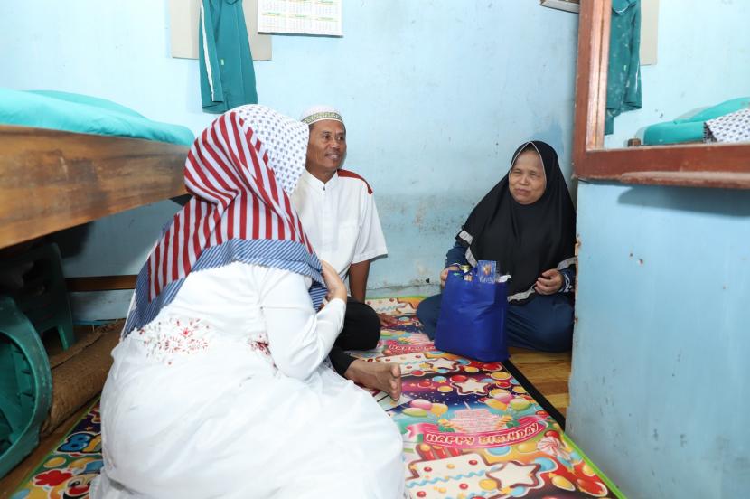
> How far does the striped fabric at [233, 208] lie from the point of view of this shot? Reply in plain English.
The distance between the camera and the striped fabric at [233, 208] comes out to 138 centimetres.
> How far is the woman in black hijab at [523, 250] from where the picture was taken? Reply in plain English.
In camera coordinates, the woman in black hijab at [523, 250] has a depth of 239 centimetres.
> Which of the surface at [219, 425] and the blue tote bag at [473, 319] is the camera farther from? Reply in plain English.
Of the surface at [219, 425] and the blue tote bag at [473, 319], the one sitting further away is the blue tote bag at [473, 319].
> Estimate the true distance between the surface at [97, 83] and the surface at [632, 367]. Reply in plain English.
The vector from the surface at [97, 83] to the surface at [632, 367] has a length of 222 centimetres.
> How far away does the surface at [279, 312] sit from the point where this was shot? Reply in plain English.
Measured from the camera, the surface at [279, 312] is 133 centimetres away.
